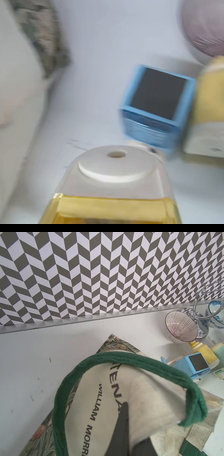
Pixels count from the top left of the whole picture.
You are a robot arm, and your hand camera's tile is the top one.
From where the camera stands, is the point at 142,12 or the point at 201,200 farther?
the point at 142,12

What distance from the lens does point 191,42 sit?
311mm

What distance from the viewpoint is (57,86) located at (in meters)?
0.35

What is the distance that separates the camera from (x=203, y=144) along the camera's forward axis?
0.23 m

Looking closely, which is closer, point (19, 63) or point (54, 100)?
point (19, 63)

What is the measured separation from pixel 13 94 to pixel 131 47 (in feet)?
0.66

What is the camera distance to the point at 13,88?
0.24 m

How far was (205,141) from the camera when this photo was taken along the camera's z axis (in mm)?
228

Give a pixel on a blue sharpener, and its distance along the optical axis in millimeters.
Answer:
(158,104), 231 millimeters

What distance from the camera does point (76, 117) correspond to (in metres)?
0.33

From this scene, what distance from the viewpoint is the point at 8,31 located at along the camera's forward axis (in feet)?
0.78

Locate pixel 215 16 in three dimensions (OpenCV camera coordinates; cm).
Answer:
(12.1, -10.5, 33.8)

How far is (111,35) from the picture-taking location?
39.1 cm

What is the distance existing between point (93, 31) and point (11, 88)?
0.648 ft

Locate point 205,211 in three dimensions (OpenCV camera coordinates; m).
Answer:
(0.099, 0.101, 0.273)

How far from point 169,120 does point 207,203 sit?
4.45 inches

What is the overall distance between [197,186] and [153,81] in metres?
0.12

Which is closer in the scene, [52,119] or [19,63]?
[19,63]
